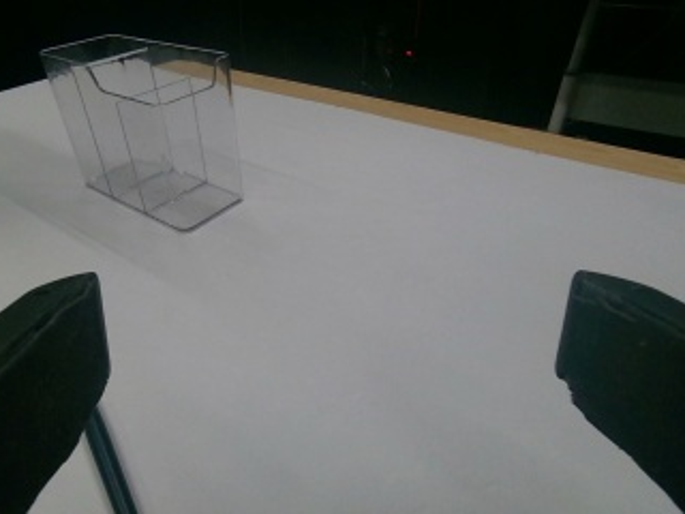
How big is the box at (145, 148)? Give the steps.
Actual size ≈ 13.3 cm
Edge pixels: (133, 38), (153, 217)
Apparent size = √((153 − 133)² + (217 − 38)²) = 180 px
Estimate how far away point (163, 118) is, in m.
0.264
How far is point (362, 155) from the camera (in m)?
0.398
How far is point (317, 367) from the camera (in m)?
0.217
